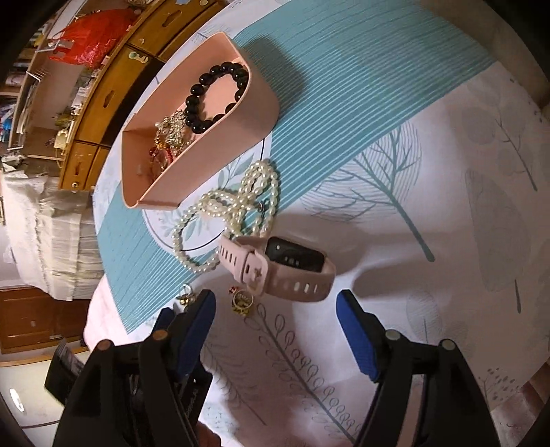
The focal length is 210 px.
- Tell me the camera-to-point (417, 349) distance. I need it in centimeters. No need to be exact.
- 6 centimetres
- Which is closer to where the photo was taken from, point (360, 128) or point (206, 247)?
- point (360, 128)
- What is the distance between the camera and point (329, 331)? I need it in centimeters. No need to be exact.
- 14 centimetres
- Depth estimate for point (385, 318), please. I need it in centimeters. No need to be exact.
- 12 centimetres
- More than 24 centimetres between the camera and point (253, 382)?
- nope
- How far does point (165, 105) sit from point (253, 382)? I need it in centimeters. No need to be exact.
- 32 centimetres
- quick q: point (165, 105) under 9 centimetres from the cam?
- nope
